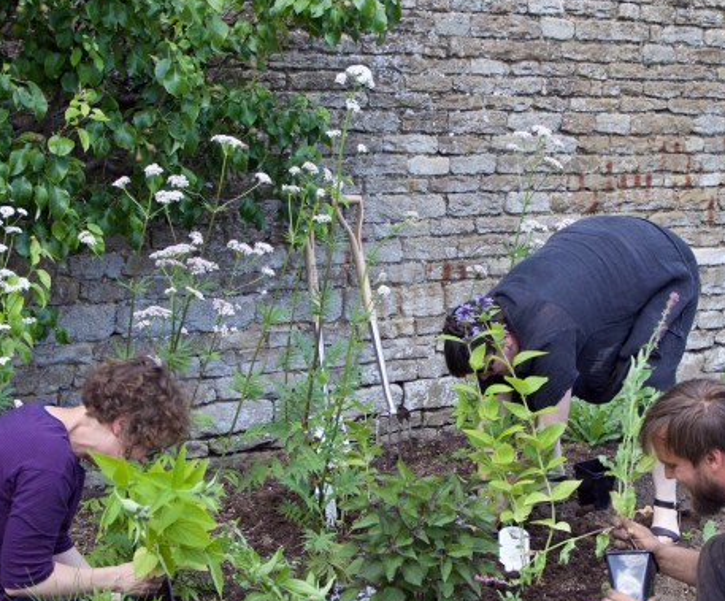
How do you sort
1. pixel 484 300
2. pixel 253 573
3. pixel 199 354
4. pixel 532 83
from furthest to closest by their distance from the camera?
pixel 532 83, pixel 199 354, pixel 484 300, pixel 253 573

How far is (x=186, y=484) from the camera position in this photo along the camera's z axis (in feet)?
8.71

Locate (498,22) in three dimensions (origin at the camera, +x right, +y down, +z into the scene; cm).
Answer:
(76, -154, 644)

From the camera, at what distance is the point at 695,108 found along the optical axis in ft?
23.6

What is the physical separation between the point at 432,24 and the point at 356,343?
216 centimetres

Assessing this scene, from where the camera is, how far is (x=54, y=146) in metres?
4.73

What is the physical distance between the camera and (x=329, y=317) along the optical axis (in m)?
6.07

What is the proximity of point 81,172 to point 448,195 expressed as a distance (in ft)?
7.24

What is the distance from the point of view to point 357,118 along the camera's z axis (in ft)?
19.7

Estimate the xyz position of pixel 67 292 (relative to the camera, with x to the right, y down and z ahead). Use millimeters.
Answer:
(-1348, -32, 5364)

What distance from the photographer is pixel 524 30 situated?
653cm

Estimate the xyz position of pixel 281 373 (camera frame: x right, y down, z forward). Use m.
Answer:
(-0.41, 0.37, 5.86)

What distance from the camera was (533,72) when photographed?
6.57 m

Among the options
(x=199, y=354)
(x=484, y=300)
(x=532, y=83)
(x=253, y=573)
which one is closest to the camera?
(x=253, y=573)

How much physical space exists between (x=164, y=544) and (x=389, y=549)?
3.32 feet

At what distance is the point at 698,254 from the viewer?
23.9 feet

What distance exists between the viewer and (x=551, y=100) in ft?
21.8

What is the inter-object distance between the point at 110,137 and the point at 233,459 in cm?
166

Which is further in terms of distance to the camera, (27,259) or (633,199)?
(633,199)

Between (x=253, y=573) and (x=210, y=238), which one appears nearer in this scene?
(x=253, y=573)

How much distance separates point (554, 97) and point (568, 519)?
2.86 meters

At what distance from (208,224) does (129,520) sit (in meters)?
2.96

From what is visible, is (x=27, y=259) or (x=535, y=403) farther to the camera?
(x=27, y=259)
